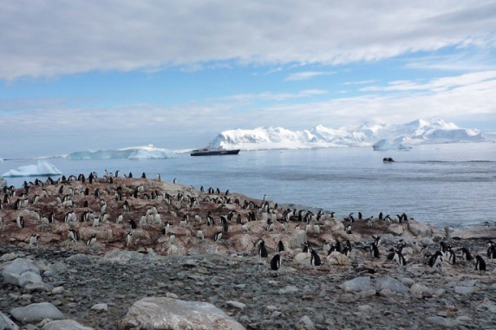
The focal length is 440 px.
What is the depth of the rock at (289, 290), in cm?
814.1
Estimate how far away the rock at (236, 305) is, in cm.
708.8
